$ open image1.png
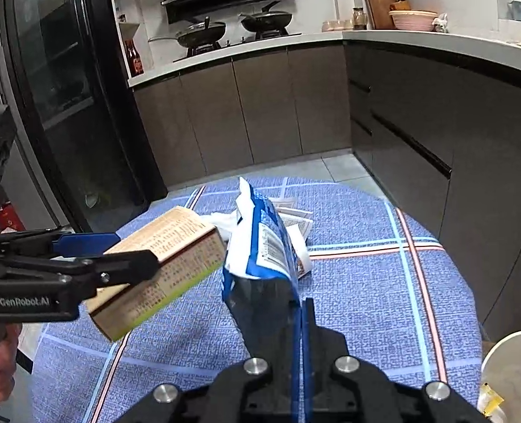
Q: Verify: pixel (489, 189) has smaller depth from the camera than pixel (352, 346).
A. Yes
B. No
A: B
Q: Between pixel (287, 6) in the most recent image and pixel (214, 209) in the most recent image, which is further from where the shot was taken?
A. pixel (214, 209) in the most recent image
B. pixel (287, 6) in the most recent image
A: B
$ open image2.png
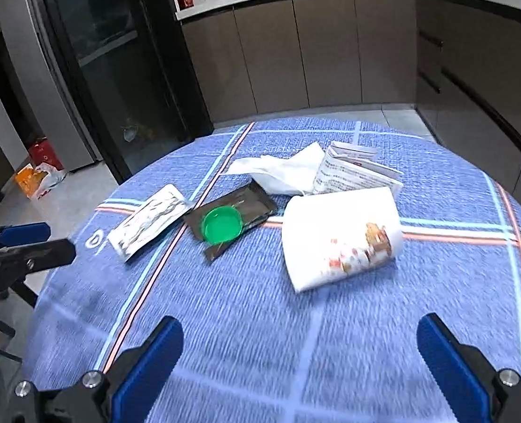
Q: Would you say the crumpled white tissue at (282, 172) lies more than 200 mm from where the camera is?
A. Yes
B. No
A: A
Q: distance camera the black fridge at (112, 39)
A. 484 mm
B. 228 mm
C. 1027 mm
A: C
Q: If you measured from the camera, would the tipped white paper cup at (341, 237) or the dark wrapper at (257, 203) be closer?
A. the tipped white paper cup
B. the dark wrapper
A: A
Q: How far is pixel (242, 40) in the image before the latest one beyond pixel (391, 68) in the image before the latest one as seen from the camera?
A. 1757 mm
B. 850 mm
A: B
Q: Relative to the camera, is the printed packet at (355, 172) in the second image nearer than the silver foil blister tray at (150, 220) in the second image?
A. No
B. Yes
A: B
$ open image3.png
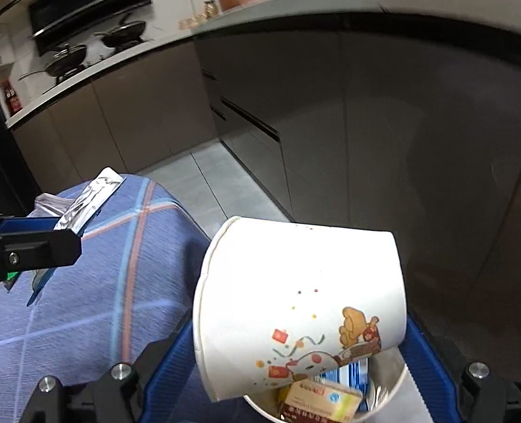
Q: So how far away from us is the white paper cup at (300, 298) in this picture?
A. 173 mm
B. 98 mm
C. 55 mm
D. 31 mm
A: B
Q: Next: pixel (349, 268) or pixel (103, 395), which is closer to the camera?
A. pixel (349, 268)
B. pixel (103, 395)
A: B
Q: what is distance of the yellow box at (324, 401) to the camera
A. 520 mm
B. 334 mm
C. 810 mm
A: B
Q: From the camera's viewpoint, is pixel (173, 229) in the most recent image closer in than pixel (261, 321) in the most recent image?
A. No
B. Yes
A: A
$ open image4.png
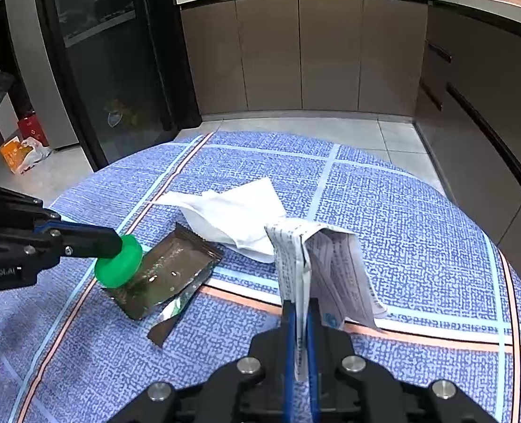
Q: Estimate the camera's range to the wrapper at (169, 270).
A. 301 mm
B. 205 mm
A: B
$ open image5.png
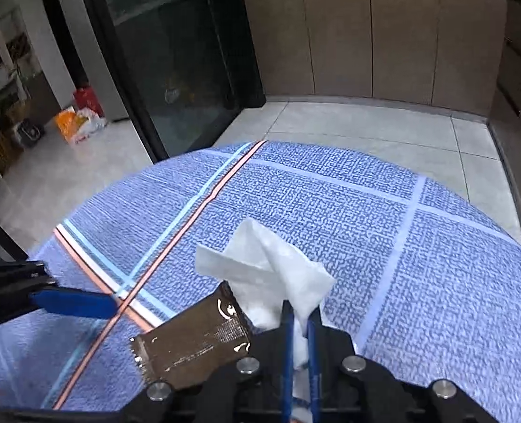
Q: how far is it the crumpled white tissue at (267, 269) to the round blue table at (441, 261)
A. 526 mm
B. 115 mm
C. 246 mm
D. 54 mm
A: B
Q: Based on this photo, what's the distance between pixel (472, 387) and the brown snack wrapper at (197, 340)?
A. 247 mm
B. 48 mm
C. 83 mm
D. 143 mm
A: D
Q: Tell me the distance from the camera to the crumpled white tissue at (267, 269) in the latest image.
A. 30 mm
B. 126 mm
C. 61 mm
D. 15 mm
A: B
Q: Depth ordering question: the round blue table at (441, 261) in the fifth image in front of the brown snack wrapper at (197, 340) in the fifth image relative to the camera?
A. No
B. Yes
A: A
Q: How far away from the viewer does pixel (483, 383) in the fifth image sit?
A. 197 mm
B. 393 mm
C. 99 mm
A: C
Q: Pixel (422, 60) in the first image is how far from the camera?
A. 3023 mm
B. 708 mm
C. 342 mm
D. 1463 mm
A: B
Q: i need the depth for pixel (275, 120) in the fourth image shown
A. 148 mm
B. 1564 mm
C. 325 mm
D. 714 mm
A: B
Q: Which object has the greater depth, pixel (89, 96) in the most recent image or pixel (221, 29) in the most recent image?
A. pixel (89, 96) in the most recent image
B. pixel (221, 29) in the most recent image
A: A
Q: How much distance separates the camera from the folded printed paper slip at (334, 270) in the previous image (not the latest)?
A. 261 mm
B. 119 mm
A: B
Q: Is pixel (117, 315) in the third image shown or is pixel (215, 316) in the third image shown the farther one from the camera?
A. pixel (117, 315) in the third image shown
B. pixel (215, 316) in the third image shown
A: A
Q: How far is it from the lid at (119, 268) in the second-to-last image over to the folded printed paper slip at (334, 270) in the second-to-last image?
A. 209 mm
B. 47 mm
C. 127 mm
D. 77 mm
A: C
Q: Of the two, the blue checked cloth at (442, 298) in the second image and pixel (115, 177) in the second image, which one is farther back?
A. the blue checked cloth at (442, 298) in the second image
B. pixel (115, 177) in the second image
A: B
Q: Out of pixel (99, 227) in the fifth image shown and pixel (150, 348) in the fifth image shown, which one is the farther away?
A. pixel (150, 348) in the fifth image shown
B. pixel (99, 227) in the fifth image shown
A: B
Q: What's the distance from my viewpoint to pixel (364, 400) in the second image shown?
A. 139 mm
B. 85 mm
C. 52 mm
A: A
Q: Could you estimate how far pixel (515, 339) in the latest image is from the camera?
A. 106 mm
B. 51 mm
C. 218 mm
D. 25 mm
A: A
